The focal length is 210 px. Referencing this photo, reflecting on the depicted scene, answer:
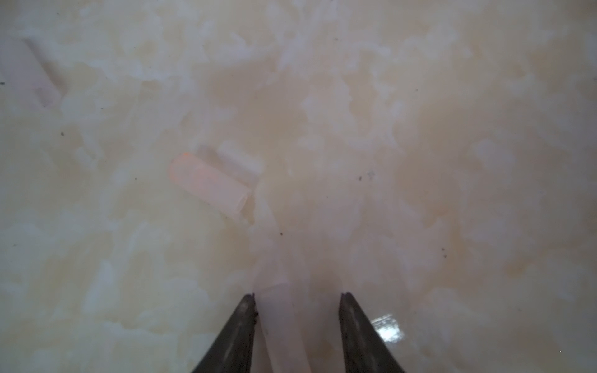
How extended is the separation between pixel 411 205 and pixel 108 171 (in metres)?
0.156

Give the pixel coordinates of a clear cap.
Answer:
[280, 322]

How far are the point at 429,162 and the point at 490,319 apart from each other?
2.90 inches

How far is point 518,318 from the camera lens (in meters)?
0.097

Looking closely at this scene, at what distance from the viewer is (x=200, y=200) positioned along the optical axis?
106mm

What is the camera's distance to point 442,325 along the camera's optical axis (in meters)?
0.097

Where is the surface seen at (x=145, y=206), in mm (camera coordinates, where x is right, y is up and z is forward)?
(-77, -9, 106)

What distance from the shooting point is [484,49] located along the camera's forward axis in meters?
0.113

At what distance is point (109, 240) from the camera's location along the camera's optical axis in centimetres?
10.4

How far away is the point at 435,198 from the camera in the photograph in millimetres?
104

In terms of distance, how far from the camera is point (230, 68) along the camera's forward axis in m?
0.114

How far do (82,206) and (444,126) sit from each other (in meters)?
0.190

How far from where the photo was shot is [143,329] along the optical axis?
99mm

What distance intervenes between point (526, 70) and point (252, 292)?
17.9 centimetres

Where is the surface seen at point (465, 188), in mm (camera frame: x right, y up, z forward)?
(85, -1, 104)
